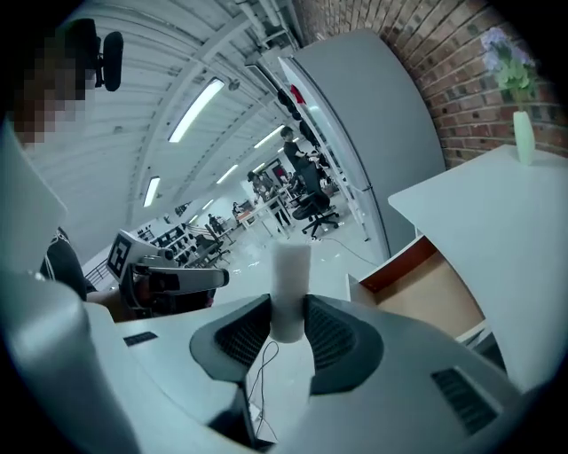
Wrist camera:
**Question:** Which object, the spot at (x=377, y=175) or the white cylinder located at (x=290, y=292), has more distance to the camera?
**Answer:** spot at (x=377, y=175)

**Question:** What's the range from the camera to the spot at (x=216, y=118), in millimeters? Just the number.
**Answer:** 2177

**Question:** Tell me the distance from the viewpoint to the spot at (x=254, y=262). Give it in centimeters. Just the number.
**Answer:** 254.0

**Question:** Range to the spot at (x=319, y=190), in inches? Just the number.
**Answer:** 75.1

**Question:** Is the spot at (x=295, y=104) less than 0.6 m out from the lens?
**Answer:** No

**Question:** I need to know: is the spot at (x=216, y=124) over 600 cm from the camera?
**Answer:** No

